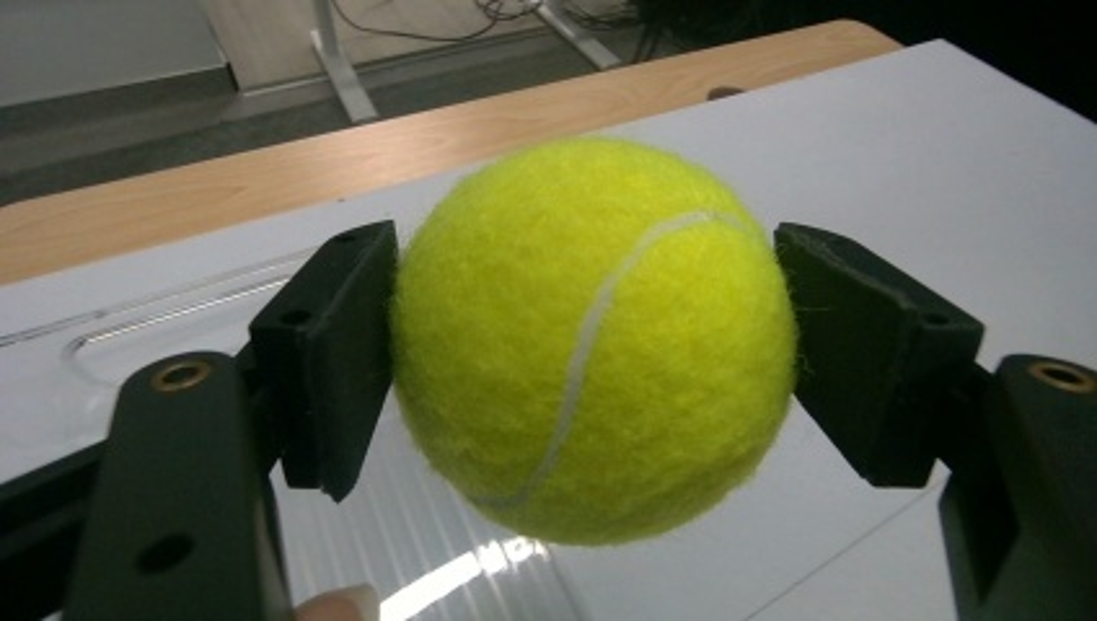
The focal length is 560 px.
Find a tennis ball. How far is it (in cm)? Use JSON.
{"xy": [596, 329], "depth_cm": 7.6}
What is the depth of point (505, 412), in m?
0.08
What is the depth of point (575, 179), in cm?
8.6
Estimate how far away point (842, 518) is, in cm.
24.6
